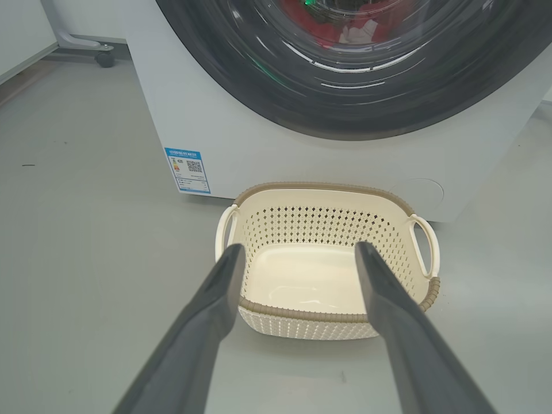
### How far does the washing machine door at <283, 91> lie from the point of view of this shot?
~33.6 cm

